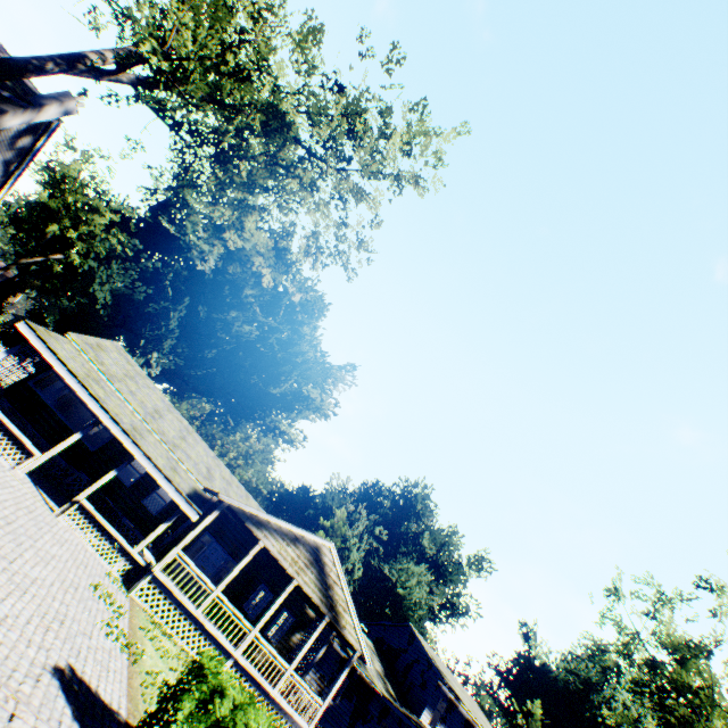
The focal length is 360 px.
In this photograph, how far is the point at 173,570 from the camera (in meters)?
18.9

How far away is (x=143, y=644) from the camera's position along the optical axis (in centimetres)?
1107

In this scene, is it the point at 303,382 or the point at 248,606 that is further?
the point at 303,382

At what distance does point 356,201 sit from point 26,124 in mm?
19612

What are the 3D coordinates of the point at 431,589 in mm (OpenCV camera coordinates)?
(8617, 28748, 46344)

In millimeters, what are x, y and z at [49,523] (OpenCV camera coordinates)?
(-10605, 5389, 12273)

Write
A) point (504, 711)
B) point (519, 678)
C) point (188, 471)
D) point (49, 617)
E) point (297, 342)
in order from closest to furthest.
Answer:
point (49, 617) → point (188, 471) → point (297, 342) → point (504, 711) → point (519, 678)

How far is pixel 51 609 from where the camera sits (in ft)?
26.3

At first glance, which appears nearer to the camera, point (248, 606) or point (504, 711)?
point (248, 606)

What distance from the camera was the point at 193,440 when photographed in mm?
23406

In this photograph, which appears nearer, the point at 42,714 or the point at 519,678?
the point at 42,714

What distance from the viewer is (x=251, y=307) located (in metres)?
48.2

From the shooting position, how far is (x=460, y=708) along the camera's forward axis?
28.6 metres

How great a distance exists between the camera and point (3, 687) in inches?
204

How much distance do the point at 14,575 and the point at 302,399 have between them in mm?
40923

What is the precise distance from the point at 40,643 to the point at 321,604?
42.9 feet

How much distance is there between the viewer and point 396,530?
171ft

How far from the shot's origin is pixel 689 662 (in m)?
21.8

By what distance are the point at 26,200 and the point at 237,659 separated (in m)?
78.4

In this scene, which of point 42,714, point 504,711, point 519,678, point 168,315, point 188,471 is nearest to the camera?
point 42,714

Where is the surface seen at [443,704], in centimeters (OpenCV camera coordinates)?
(607, 2615, 2794)

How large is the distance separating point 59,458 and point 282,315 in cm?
3565

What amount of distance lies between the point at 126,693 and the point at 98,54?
18.5m
